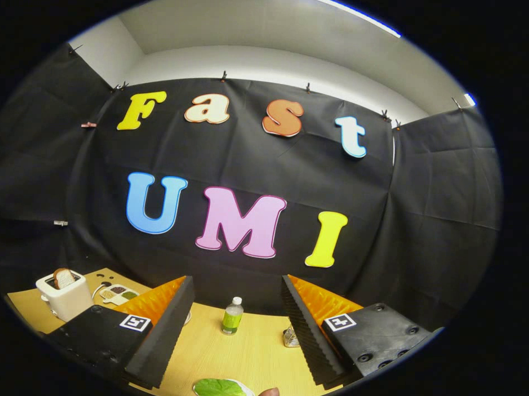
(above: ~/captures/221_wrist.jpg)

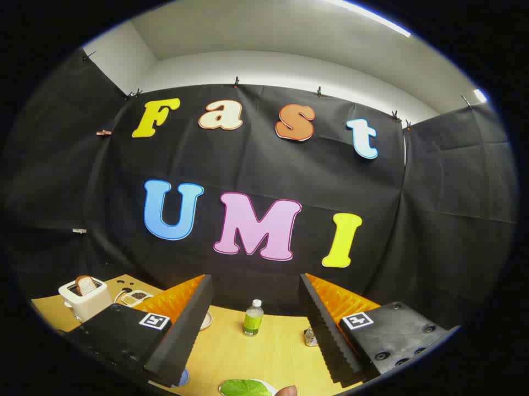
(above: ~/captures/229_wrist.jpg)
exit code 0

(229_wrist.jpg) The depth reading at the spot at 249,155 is 769 mm.
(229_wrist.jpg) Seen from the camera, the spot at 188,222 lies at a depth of 756 mm.
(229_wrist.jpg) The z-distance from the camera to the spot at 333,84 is 854 mm.
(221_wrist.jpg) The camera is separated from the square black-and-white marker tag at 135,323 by 45 mm.
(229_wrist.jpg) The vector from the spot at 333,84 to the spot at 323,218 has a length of 951 mm.
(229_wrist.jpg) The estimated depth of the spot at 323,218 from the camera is 742 mm.
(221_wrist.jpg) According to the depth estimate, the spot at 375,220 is 781 mm from the camera.
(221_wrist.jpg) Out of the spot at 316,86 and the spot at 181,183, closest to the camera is the spot at 181,183.
